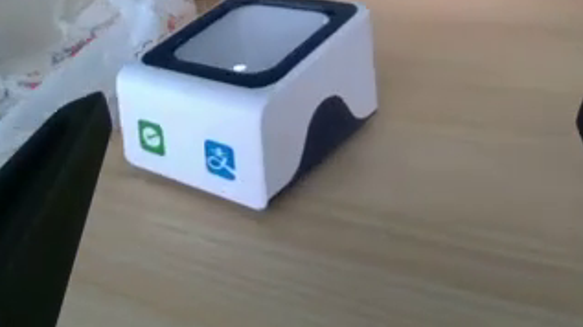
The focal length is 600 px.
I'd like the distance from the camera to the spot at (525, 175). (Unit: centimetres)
Looks like 30 centimetres.
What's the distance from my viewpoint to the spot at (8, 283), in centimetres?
Close to 8 centimetres.
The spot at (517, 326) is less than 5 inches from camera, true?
no
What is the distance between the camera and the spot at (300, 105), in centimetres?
Estimated at 29 centimetres.
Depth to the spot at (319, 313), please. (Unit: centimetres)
It's about 24 centimetres away.
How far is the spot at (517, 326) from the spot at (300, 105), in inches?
~5 inches
